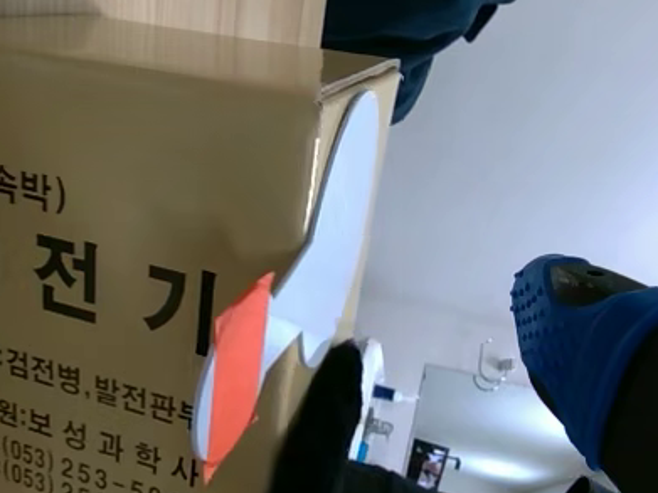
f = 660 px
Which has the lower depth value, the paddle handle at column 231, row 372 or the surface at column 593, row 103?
The paddle handle at column 231, row 372.
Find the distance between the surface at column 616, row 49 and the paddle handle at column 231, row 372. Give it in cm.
131 cm.
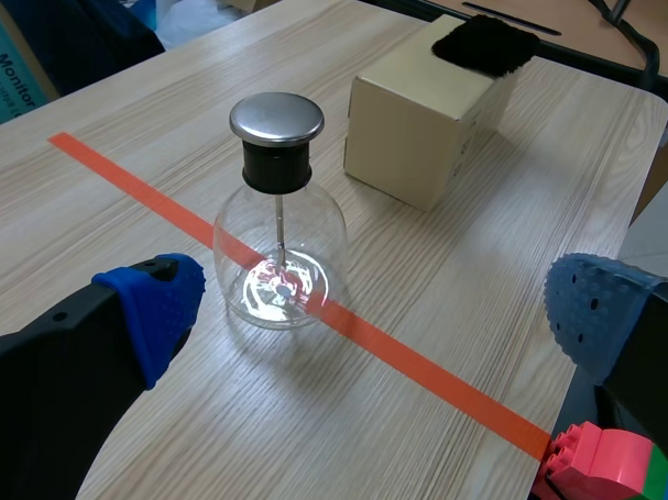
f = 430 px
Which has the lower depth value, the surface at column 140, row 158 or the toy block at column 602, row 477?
The toy block at column 602, row 477.
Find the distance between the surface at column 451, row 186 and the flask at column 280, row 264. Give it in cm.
23 cm.
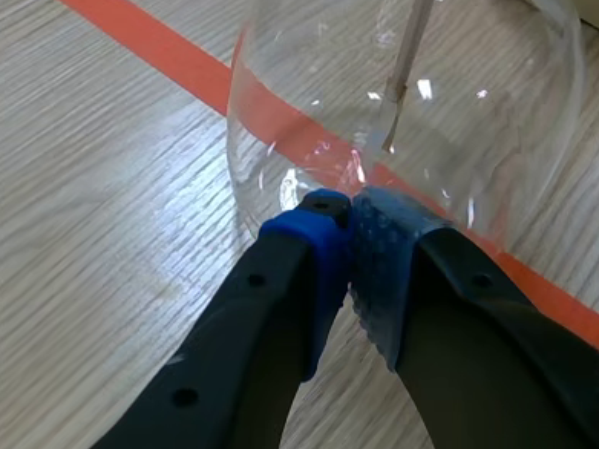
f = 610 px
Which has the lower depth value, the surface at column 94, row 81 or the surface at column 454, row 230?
The surface at column 454, row 230.
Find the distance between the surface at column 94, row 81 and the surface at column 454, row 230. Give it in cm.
17 cm.
